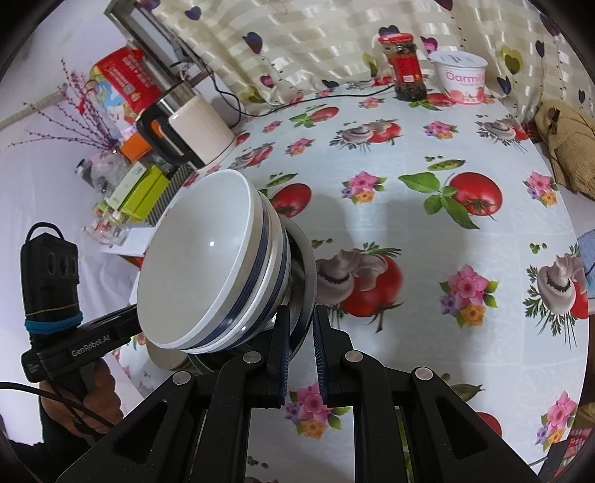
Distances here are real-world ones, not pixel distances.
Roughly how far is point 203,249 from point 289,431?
181mm

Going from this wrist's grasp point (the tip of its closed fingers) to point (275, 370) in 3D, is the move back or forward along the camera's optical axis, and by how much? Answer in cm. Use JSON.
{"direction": "back", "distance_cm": 5.6}

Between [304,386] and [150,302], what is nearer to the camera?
[150,302]

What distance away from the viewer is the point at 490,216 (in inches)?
6.82

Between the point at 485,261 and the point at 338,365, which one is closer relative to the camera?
the point at 338,365

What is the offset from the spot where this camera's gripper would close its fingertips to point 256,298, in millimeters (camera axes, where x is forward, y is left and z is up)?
(-26, 20, 15)

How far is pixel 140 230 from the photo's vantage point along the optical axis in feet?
1.970

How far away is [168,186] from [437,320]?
2.195 feet

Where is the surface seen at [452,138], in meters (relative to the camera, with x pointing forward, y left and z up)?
(0.241, -0.223, 0.164)

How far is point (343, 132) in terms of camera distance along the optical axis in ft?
1.159

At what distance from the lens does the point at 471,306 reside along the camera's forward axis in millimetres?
150

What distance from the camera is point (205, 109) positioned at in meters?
0.442

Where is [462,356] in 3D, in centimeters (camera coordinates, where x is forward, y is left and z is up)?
(13.5, -13.5, -8.5)

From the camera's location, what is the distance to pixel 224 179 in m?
0.133

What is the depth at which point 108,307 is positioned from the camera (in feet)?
2.971

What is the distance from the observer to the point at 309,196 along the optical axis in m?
0.305

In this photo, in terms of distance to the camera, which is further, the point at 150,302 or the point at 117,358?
the point at 117,358

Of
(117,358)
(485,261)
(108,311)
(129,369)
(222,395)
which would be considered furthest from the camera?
(108,311)

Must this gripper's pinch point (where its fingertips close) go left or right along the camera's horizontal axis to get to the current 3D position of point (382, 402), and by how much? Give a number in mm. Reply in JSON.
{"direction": "right", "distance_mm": 24}

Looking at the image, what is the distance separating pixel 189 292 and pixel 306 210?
19.1cm

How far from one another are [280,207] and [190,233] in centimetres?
18.1

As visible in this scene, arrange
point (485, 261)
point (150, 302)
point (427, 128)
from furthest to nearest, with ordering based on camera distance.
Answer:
point (427, 128) > point (485, 261) > point (150, 302)

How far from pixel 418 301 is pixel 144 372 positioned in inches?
16.67

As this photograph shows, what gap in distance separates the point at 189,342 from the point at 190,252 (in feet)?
0.262

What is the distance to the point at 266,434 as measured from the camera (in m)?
0.172

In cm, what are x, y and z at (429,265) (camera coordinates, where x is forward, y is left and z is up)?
(18.8, -12.4, -1.2)

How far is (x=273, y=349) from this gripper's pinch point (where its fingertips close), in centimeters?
4.7
